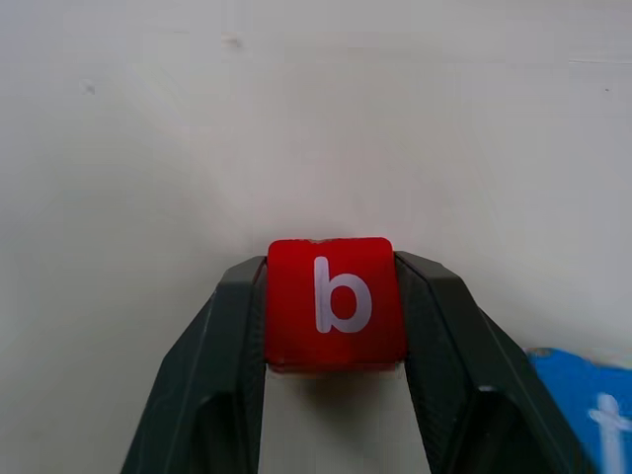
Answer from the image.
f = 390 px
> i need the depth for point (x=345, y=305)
Point (x=345, y=305) has a depth from the camera of 90 millimetres.
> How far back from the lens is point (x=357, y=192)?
Point (x=357, y=192) sits 123 millimetres from the camera.
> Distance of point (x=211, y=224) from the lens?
The picture puts point (x=211, y=224) at a depth of 117 millimetres.
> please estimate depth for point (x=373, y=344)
Point (x=373, y=344) lies at roughly 85 millimetres from the camera.
